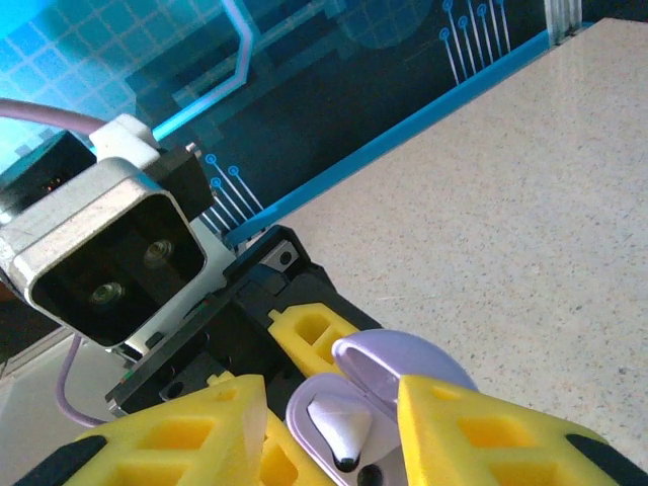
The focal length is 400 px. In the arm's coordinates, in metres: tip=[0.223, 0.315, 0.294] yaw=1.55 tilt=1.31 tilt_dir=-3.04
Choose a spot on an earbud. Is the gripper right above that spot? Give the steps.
Earbud: at (340, 417)
Spot straight below the gripper: (349, 413)
Gap right in the picture ~ -0.002 m
Gap up in the picture ~ -0.001 m
Picture right, in the arm's axes = (cos(yaw), sin(yaw)) = (cos(1.55), sin(1.55)) = (0.021, 1.000)
Picture up, in the arm's axes = (-sin(yaw), cos(yaw)) = (-1.000, 0.021)
Move = gap right * picture right + gap up * picture up = -0.002 * (0.021, 1.000) + (-0.001) * (-1.000, 0.021) = (0.001, -0.002) m
Target = tip + move = (0.223, 0.315) + (0.001, -0.002) = (0.224, 0.313) m
Length of the move = sqrt(0.001**2 + (-0.002)**2) = 0.002 m
Lined up (within 0.02 m)? 0.002 < 0.02, so yes
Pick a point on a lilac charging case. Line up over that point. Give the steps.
Lilac charging case: at (375, 356)
Spot straight below the gripper: (349, 413)
Gap right in the picture ~ 0.012 m
Gap up in the picture ~ 0.007 m
Picture right, in the arm's axes = (cos(yaw), sin(yaw)) = (cos(1.55), sin(1.55)) = (0.021, 1.000)
Picture up, in the arm's axes = (-sin(yaw), cos(yaw)) = (-1.000, 0.021)
Move = gap right * picture right + gap up * picture up = 0.012 * (0.021, 1.000) + 0.007 * (-1.000, 0.021) = (-0.007, 0.012) m
Target = tip + move = (0.223, 0.315) + (-0.007, 0.012) = (0.216, 0.327) m
Length of the move = sqrt((-0.007)**2 + 0.012**2) = 0.014 m
Already lined up (within 0.02 m)? 0.014 < 0.02, so yes
